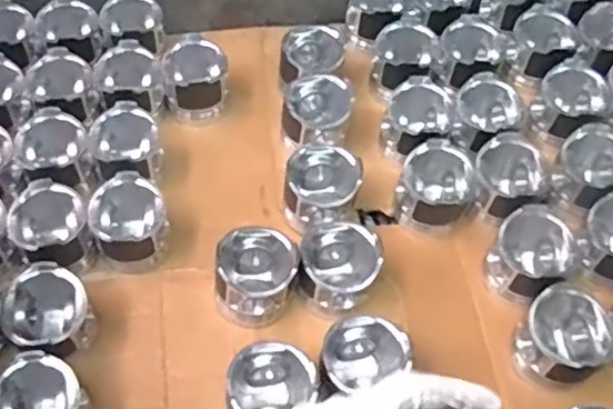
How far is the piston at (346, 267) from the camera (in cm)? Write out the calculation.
Edge pixels: (340, 221), (340, 314)
Actual size ≈ 10.0 cm
Size in pixels = 314 - 221 = 93 px
Focal length ≈ 670 px
Depth = focal length × actual size / size in pixels = 670 × 10.0 / 93 = 72.0 cm
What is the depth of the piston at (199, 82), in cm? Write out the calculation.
Edge pixels: (195, 34), (195, 120)
Actual size ≈ 11.2 cm
Size in pixels = 120 - 34 = 86 px
Depth = focal length × actual size / size in pixels = 670 × 11.2 / 86 = 87.3 cm
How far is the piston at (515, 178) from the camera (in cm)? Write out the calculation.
Edge pixels: (500, 133), (500, 222)
Actual size ≈ 10.5 cm
Size in pixels = 222 - 133 = 89 px
Depth = focal length × actual size / size in pixels = 670 × 10.5 / 89 = 79.0 cm
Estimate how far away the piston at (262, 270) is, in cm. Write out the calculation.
Edge pixels: (257, 227), (257, 325)
Actual size ≈ 10.5 cm
Size in pixels = 325 - 227 = 98 px
Depth = focal length × actual size / size in pixels = 670 × 10.5 / 98 = 71.8 cm
